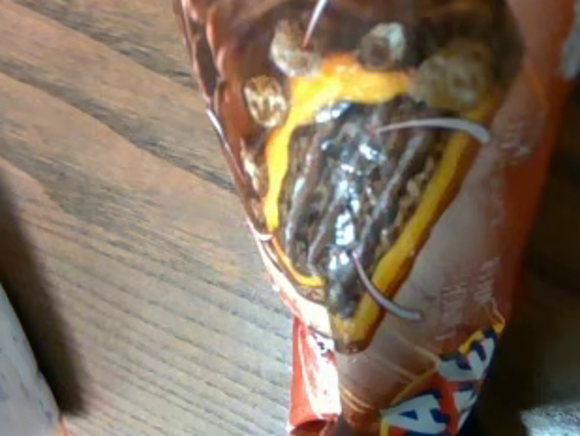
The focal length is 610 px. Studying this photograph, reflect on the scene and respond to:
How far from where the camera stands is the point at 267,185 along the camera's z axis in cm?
6.4

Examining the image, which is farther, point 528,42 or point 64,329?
point 64,329

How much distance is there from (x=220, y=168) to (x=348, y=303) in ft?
0.152

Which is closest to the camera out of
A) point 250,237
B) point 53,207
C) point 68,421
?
point 250,237

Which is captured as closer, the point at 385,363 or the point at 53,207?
the point at 385,363

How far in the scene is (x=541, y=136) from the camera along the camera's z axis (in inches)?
2.26

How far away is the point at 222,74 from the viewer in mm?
63

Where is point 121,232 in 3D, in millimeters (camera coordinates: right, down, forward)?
(-31, 3, 122)

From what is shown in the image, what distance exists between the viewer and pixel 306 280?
6.5cm

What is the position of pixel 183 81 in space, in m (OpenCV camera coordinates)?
(-0.016, -0.022, 0.100)

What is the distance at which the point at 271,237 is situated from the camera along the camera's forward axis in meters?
0.067

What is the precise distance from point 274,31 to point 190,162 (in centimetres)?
5.1

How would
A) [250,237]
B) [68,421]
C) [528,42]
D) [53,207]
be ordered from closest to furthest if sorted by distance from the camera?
1. [528,42]
2. [250,237]
3. [53,207]
4. [68,421]

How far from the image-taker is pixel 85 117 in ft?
0.376

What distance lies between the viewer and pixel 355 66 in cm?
5.5

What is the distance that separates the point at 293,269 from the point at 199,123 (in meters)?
0.043

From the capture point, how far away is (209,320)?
11.9 cm

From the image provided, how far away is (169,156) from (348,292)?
0.055 metres

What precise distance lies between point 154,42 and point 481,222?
6.4 cm

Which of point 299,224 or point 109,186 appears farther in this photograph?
point 109,186

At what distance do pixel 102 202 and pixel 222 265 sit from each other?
2.7 cm

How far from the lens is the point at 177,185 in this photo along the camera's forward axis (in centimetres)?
10.9

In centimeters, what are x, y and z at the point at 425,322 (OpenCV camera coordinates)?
(1.4, 1.1, 6.3)
